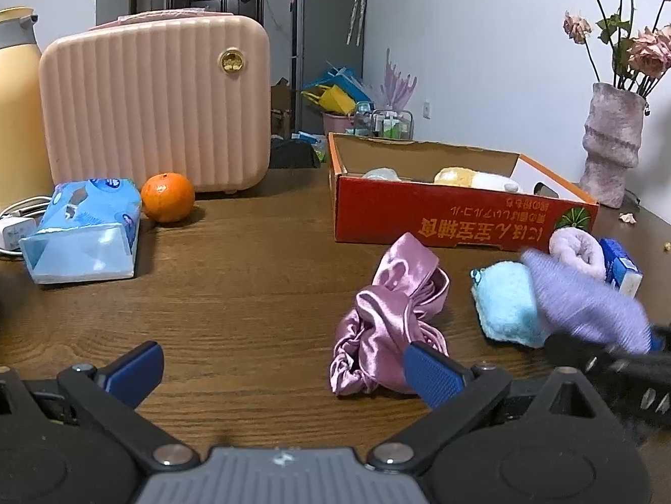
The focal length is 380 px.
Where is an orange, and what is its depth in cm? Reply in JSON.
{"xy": [167, 195], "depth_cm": 39.6}
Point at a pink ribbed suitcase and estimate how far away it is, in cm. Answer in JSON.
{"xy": [145, 95], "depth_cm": 40.5}
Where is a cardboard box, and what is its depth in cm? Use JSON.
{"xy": [372, 212], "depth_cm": 36.0}
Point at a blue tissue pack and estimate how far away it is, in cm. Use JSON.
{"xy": [86, 236], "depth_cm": 28.9}
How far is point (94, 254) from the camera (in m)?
0.297
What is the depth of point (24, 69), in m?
0.384
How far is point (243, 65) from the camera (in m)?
0.406
